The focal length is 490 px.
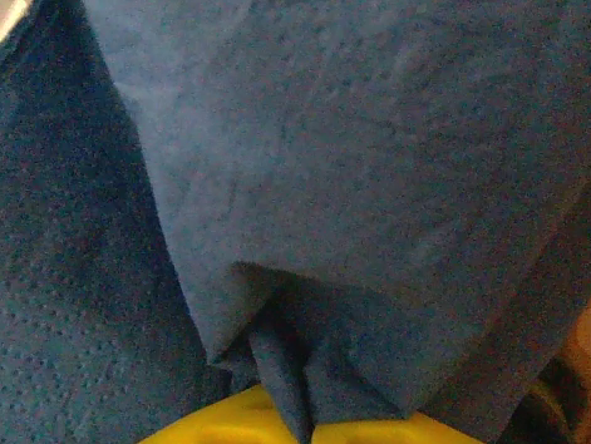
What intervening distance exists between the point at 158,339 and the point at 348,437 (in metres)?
0.04

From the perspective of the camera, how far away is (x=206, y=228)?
7.1cm

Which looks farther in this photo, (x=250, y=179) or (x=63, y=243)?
(x=63, y=243)

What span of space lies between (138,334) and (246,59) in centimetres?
5.9

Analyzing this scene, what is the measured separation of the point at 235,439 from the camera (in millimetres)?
71

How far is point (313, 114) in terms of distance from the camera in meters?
0.06

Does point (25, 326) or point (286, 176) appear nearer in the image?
point (286, 176)

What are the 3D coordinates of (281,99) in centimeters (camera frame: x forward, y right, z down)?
(6.2, -0.2, -1.6)

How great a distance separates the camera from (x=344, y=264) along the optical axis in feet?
0.23

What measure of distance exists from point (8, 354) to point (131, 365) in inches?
0.82

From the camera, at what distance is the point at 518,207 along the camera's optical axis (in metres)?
0.07

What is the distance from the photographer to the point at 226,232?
0.231 ft

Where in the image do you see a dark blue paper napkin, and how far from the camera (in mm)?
[382, 111], 62 mm

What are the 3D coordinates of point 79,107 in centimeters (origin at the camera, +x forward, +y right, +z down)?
(9.1, -4.0, -2.1)

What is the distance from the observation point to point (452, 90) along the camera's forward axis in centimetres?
6.0

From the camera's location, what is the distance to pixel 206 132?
6.6 cm

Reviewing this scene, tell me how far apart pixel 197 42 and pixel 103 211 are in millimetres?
45
